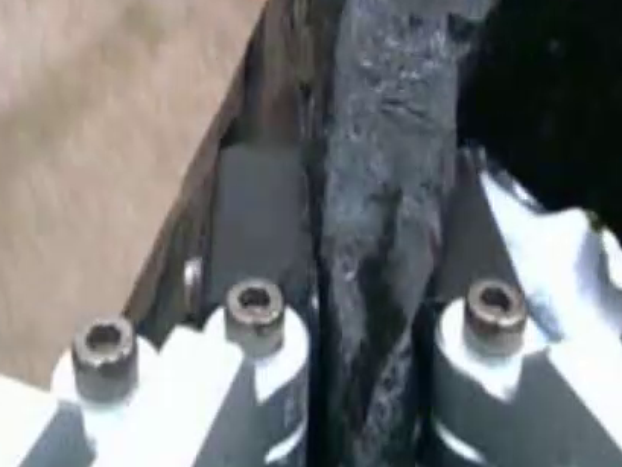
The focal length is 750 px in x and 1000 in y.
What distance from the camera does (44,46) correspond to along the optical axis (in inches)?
22.82

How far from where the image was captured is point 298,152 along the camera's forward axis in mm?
117

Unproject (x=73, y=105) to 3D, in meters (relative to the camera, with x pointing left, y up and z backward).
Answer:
(0.186, 0.075, -0.567)

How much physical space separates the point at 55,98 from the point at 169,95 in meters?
0.103

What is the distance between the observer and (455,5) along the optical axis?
11.8 centimetres

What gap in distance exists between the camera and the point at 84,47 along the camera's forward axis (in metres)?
0.601

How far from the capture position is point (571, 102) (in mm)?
207

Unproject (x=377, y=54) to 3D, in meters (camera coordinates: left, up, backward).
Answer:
(-0.010, 0.021, -0.113)

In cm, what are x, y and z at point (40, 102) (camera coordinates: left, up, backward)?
(20.6, 7.5, -55.1)

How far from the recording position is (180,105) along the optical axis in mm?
630

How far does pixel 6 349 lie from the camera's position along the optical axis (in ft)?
1.478

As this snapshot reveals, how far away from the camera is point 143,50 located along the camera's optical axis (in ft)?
2.085

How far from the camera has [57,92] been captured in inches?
22.21
